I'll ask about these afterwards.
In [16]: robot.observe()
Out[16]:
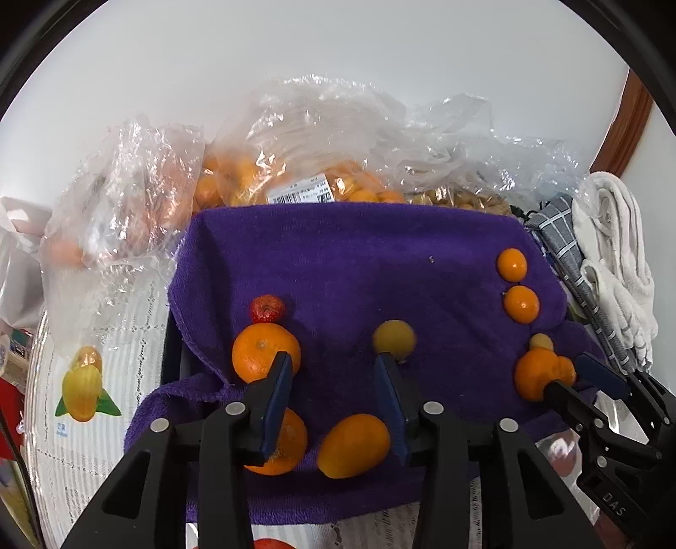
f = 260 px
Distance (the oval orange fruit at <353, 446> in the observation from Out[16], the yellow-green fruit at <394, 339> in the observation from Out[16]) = 6.9 centimetres
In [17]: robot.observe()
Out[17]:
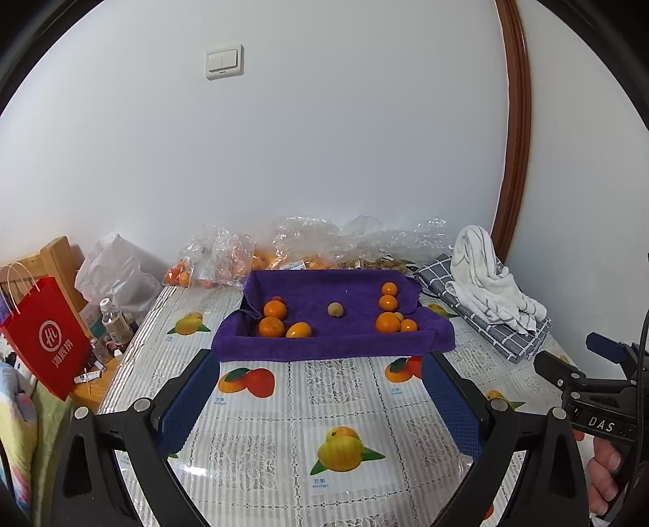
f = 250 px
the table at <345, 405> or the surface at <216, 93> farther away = the surface at <216, 93>
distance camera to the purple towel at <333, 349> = 36.7 centimetres
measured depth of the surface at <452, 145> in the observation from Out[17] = 52.4 centimetres
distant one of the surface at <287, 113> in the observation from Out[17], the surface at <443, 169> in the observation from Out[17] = the surface at <443, 169> in the observation from Out[17]
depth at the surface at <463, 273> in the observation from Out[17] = 51.2 centimetres
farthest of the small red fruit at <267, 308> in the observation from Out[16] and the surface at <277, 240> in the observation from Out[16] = the surface at <277, 240> in the observation from Out[16]
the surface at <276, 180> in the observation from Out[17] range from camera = 55.2 centimetres
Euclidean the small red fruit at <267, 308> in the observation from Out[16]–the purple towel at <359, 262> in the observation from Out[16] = 8.8 centimetres
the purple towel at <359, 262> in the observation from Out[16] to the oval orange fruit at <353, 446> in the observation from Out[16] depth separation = 10.0 centimetres
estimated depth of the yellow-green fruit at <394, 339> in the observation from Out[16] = 15.5 centimetres
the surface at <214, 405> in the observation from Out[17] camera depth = 28.6 centimetres
